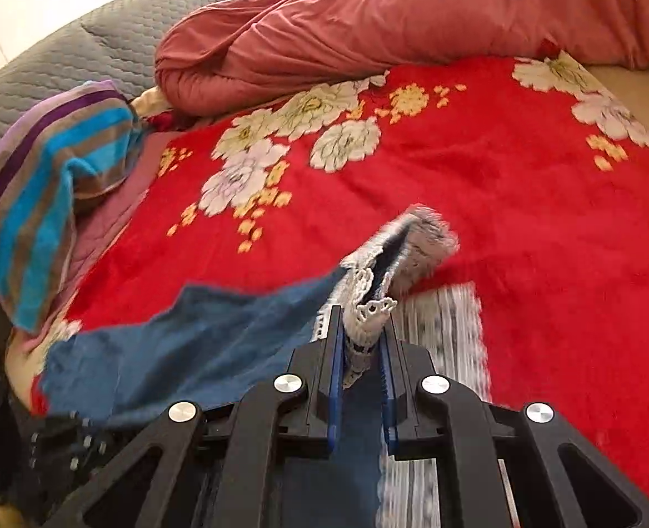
Tell me which of the spot at pixel <96, 235> and the spot at pixel <552, 242> sits nearer to the lens.
=> Pretty sure it's the spot at pixel <552, 242>.
Any denim in view?
=> Yep
